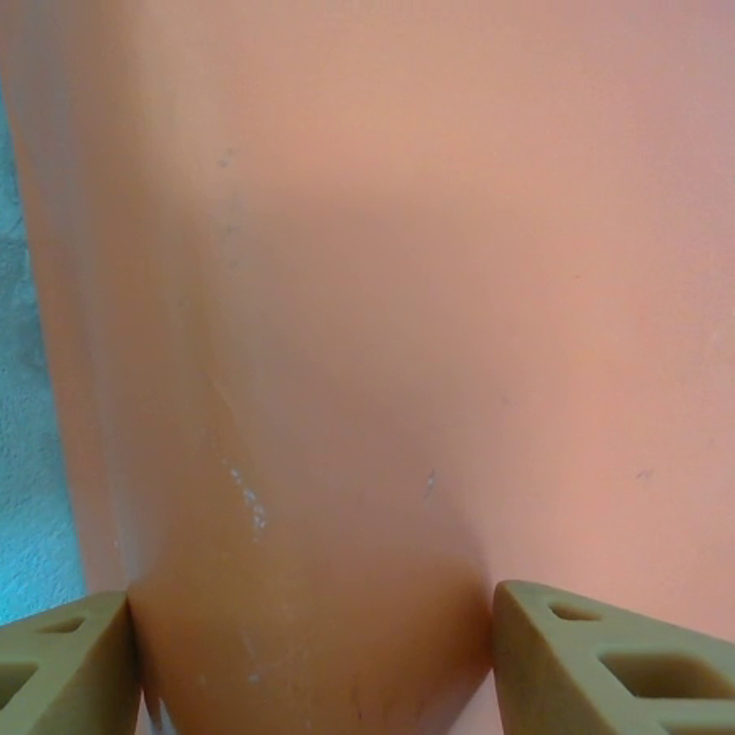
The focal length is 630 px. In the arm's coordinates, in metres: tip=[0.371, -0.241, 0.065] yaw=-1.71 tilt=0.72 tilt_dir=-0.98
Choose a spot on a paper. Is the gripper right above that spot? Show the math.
Paper: at (408, 322)
Spot straight below the gripper: (311, 614)
Error right in the picture ~ 0.001 m
Error up in the picture ~ 0.042 m
Picture right, in the arm's axes = (cos(yaw), sin(yaw)) = (cos(-1.71), sin(-1.71)) = (-0.139, -0.990)
Picture up, in the arm's axes = (-sin(yaw), cos(yaw)) = (0.990, -0.139)
Move = error right * picture right + error up * picture up = 0.001 * (-0.139, -0.990) + 0.042 * (0.990, -0.139) = (0.041, -0.007) m
New position = tip + move = (0.371, -0.241) + (0.041, -0.007) = (0.412, -0.248) m
Distance to move = sqrt(0.041**2 + (-0.007)**2) = 0.042 m
Lined up (within 0.02 m)? 0.042 >= 0.02, so no
